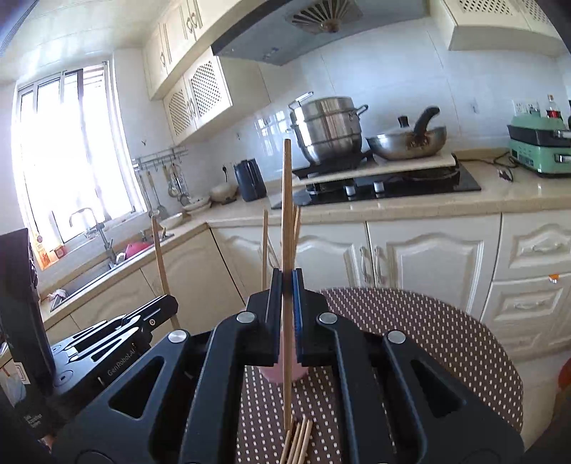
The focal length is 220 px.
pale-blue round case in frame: no
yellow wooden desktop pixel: not visible
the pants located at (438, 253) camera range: no pants in this image
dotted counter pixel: (428, 332)
